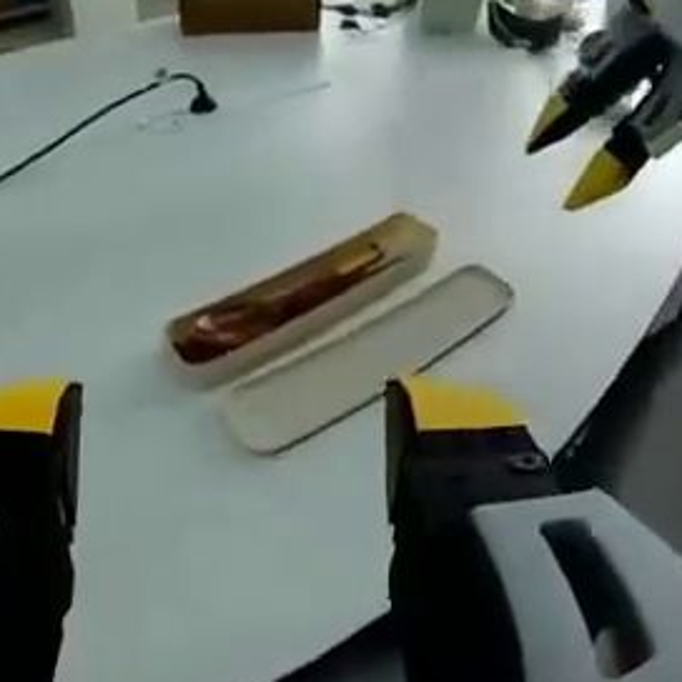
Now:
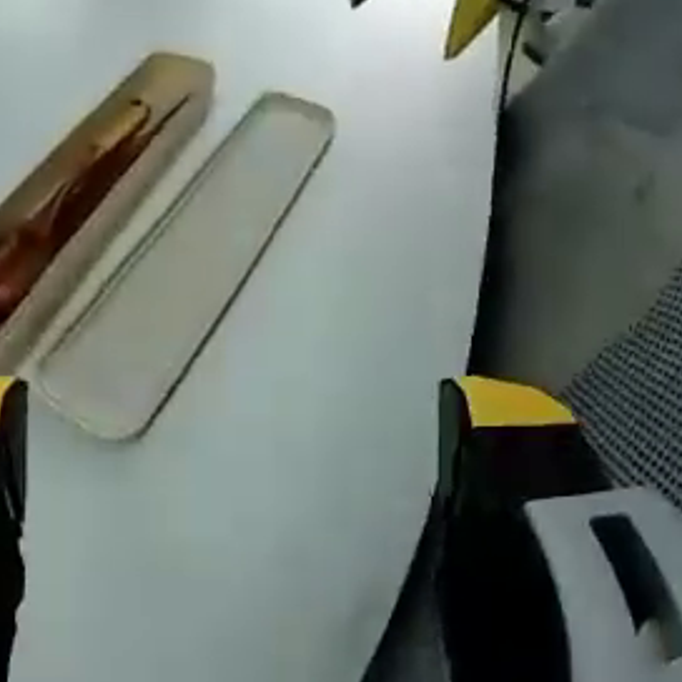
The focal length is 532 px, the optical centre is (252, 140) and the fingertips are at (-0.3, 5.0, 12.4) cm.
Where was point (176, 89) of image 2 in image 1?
[406, 244]
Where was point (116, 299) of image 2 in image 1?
[304, 369]
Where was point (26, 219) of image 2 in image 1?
[266, 299]
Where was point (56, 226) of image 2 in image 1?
[285, 309]
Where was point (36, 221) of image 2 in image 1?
[272, 302]
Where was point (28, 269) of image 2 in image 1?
[255, 329]
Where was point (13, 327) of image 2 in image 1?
[231, 359]
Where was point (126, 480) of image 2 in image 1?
[252, 476]
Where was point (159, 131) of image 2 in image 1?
[383, 270]
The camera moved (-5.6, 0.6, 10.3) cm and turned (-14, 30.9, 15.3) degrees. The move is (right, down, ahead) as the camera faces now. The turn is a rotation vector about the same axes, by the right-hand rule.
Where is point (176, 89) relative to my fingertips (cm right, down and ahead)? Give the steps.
In image 1: (406, 244)
Lens distortion: too large to triangulate
Depth ≈ 35.2 cm
Right of the camera = (x − centre x) × depth ÷ focal length = (176 − 252) × 35.2 ÷ 532 = -5.0 cm
Down from the camera = (y − centre y) × depth ÷ focal length = (89 − 140) × 35.2 ÷ 532 = -3.4 cm
From the fingertips = (right, down, depth) − fingertips = (-5.0, -3.4, 35.2) − (-0.3, 5.0, 12.4) = (-4.7, -8.4, 22.8) cm
Is that point where the fingertips would close? no
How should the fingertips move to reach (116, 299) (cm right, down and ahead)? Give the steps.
In image 1: (304, 369)
Lens distortion: too large to triangulate
Depth ≈ 23.6 cm
Right of the camera ≈ -6.4 cm
Down from the camera ≈ 7.5 cm
From the fingertips = (right, down, depth) − fingertips = (-6.4, 7.5, 23.6) − (-0.3, 5.0, 12.4) = (-6.1, 2.5, 11.2) cm
Is that point where the fingertips would close? no
